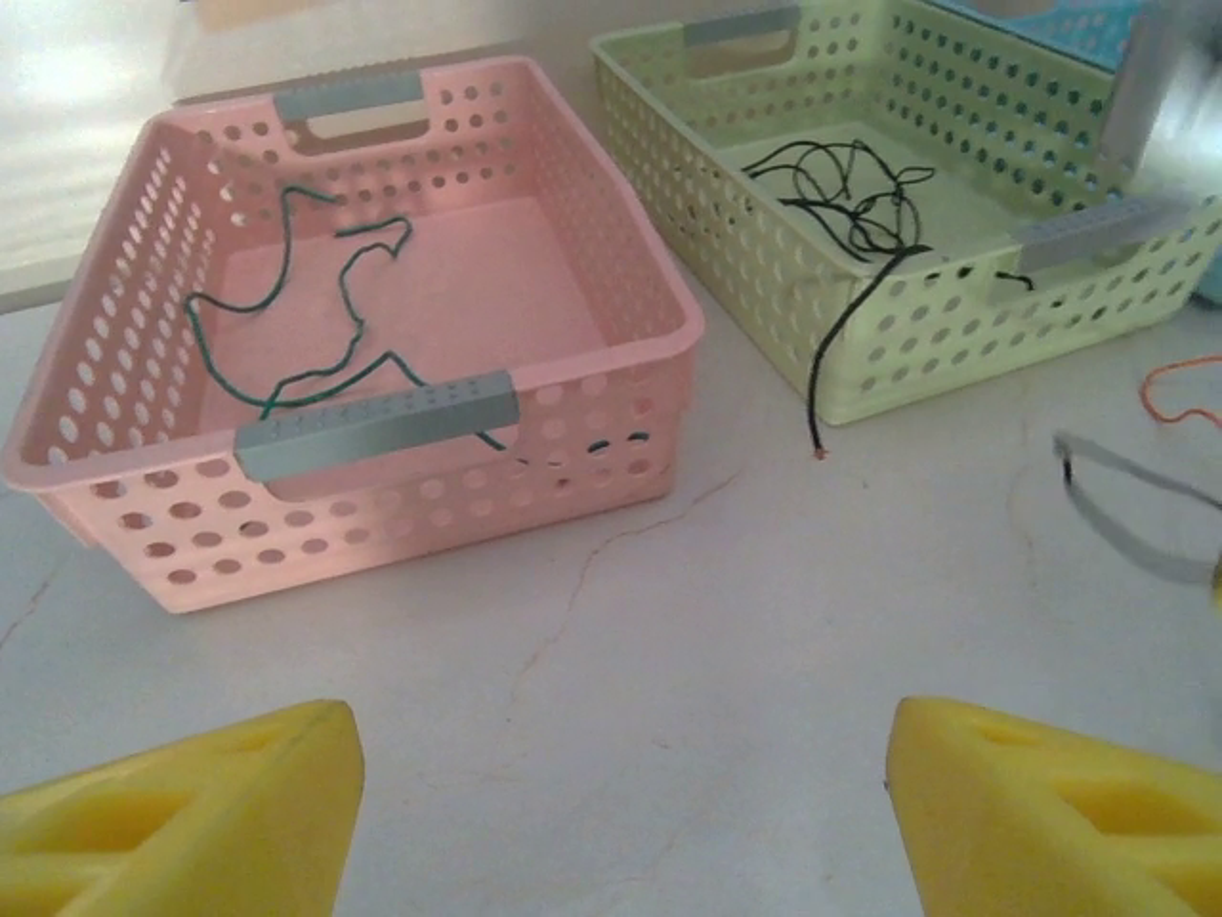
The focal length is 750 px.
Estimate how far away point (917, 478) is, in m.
0.295
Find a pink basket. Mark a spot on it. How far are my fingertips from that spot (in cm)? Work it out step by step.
Where the fingertips would meet: pixel (624, 737), depth ≈ 9.4 cm
Pink basket: pixel (382, 516), depth ≈ 25.5 cm
Forward = object depth - fingertip depth = 25.5 - 9.4 = 16.1 cm
Right of the fingertips ≈ -7.9 cm
Down from the fingertips ≈ -1.5 cm
Straight-line distance = √(forward² + right² + down²) = √(16.1² + (-7.9)² + (-1.5)²) = 18.0 cm
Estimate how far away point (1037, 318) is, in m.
0.307
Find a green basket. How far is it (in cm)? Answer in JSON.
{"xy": [955, 344], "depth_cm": 30.0}
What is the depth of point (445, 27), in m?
0.441
